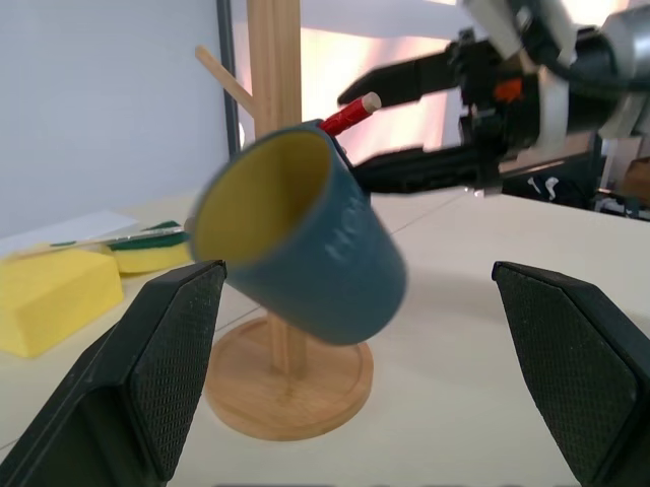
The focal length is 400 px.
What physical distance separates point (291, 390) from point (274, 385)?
0.043ft

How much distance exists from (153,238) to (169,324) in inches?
16.70

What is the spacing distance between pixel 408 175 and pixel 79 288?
0.308 metres

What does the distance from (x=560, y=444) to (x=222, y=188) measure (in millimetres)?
178

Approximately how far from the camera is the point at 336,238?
0.161 metres

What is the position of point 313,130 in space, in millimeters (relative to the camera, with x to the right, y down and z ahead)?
(-6, -55, 194)

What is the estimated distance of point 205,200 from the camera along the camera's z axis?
0.657 feet

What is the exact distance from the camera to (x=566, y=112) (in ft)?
0.648

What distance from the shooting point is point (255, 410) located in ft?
0.854

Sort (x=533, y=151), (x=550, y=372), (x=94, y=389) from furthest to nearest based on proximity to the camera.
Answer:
(x=533, y=151)
(x=550, y=372)
(x=94, y=389)

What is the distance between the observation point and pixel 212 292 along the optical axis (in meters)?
0.093

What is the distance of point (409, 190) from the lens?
0.214 m

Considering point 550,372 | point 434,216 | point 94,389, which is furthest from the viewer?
point 434,216

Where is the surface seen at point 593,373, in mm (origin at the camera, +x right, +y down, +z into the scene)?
(44, 21, 65)

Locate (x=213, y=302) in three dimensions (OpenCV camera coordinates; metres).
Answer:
(-0.026, 0.013, 0.093)

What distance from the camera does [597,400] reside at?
2.51 inches

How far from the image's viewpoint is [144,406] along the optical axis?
2.40 inches

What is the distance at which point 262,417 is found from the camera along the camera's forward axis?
0.257 m

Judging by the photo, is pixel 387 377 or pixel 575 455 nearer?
pixel 575 455

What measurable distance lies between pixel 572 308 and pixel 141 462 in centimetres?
7.8

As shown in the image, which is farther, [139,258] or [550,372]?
[139,258]

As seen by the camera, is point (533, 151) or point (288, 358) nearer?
point (533, 151)
